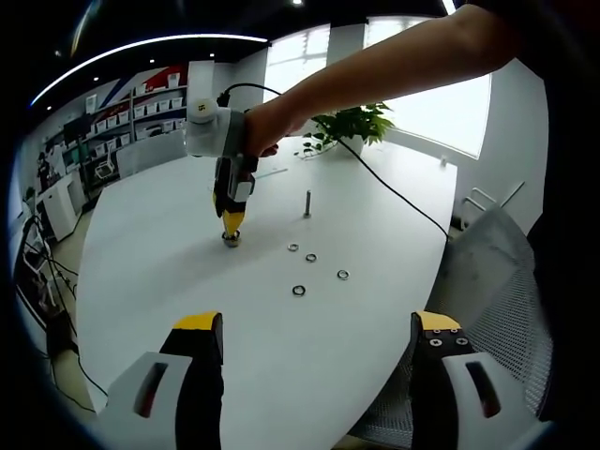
[request] Does the surface at (x=367, y=210) fall at a range of less than 21 centimeters from the camera?
[reply] No
[request] Guess how far the surface at (x=236, y=171) is from the lens.
[reply] About 24.1 centimeters.
[request] Estimate depth: the surface at (x=347, y=262).
[reply] 32.2 centimeters.
[request] Camera distance of the surface at (x=350, y=343)?
[reply] The camera is 20.2 centimeters from the surface at (x=350, y=343).
[request] Using depth, how far is the surface at (x=218, y=143) from the surface at (x=236, y=171)?
[reply] I get 4.6 centimeters.
[request] Find the distance between the surface at (x=251, y=175) and the camera.
[reply] It's about 26.5 centimeters away.
[request] please estimate depth for the surface at (x=284, y=289)
[reply] Estimated at 26.5 centimeters.
